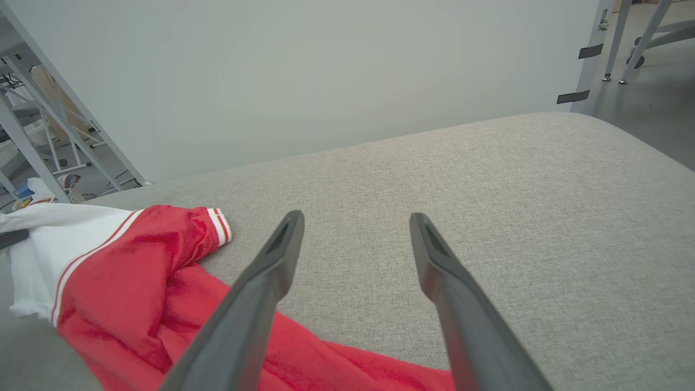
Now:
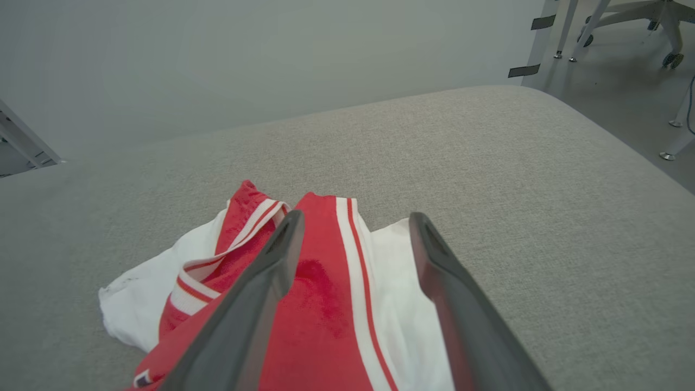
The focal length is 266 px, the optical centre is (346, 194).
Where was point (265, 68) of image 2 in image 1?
[325, 102]
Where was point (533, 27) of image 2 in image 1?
[580, 56]
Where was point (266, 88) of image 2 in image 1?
[325, 119]
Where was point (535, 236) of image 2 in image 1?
[598, 250]
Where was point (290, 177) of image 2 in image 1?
[363, 196]
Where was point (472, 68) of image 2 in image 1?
[519, 96]
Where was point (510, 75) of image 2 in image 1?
[559, 101]
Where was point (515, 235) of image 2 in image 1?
[579, 249]
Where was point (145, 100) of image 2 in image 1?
[221, 131]
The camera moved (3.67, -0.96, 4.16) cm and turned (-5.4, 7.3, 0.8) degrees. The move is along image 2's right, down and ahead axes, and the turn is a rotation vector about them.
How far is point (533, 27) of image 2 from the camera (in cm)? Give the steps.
Match in image 1: (580, 56)
Lens distortion: too large to triangulate
Depth: about 50.8 cm
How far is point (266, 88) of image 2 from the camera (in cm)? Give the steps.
Match in image 1: (325, 119)
Lens distortion: small
Corrected for the turn = (325, 119) rotated by (5.4, -7.3, -0.8) degrees = (288, 90)
Disparity in x = 288 - 266 = 22 px
Pixels from centre = 288 - 346 = -58 px
Depth = (focal length * move right - pixels from centre * move ahead) / disparity = (266 * 3.67 - (-58) * 4.16) / 22 = (976.22 - (-241.28)) / 22 = 1217.5 / 22 = 55.3 cm
